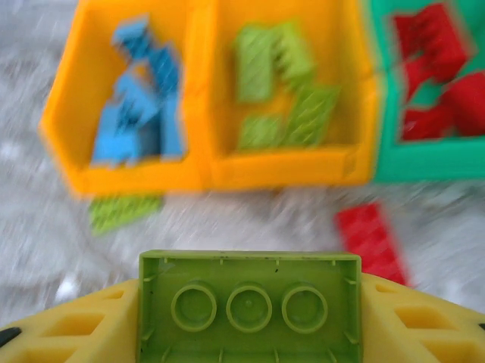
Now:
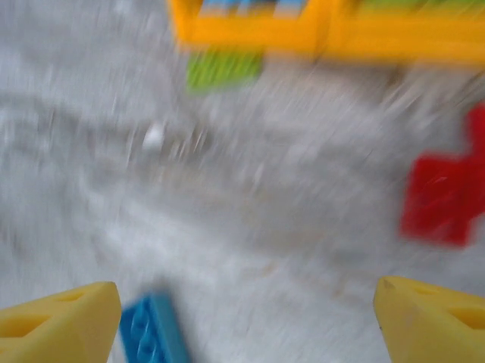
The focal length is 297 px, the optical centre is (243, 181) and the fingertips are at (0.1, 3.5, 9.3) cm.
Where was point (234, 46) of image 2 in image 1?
[131, 191]
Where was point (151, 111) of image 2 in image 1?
[60, 261]
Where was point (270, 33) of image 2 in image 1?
[160, 178]
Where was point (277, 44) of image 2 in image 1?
[169, 186]
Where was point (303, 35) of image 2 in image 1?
[189, 177]
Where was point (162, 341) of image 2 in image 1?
out of view
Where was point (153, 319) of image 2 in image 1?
out of view
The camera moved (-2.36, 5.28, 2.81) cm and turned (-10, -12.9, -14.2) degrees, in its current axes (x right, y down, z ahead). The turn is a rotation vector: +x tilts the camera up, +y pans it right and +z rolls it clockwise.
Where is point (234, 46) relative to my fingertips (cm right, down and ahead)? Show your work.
Match in image 1: (131, 191)
Lens distortion: small
Corrected for the turn = (131, 191) rotated by (10, 12.9, 14.2) degrees = (208, 121)
Parallax in y = 121 - 46 = 75 px
Pixels from centre = 121 - 181 = -60 px
Depth = (focal length * move down - pixels from centre * move ahead) / parallax = (297 * 5.28 - (-60) * 2.81) / 75 = (1568.16 - (-168.6)) / 75 = 1736.76 / 75 = 23.2 cm
Right of the camera ~ -0.7 cm
Down from the camera ~ -10.7 cm
From the fingertips = (right, down, depth) - fingertips = (-0.7, -10.7, 23.2) - (0.1, 3.5, 9.3) = (-0.8, -14.2, 13.9) cm
Between the fingers? no
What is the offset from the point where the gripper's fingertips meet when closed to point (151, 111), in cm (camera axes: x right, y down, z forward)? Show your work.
Match in image 1: (60, 261)
Lens distortion: small
Corrected for the turn = (60, 261) rotated by (10, 12.9, 14.2) degrees = (138, 169)
Parallax in y = 169 - 111 = 58 px
Pixels from centre = 169 - 181 = -12 px
Depth = (focal length * move down - pixels from centre * move ahead) / parallax = (297 * 5.28 - (-12) * 2.81) / 58 = (1568.16 - (-33.72)) / 58 = 1601.88 / 58 = 27.6 cm
Right of the camera = (x - centre x) * depth / focal length = (151 - 243) * 27.6 / 297 = -8.5 cm
Down from the camera = (y - centre y) * depth / focal length = (111 - 181) * 27.6 / 297 = -6.5 cm
From the fingertips = (right, down, depth) - fingertips = (-8.5, -6.5, 27.6) - (0.1, 3.5, 9.3) = (-8.6, -10.0, 18.3) cm
Between the fingers? no
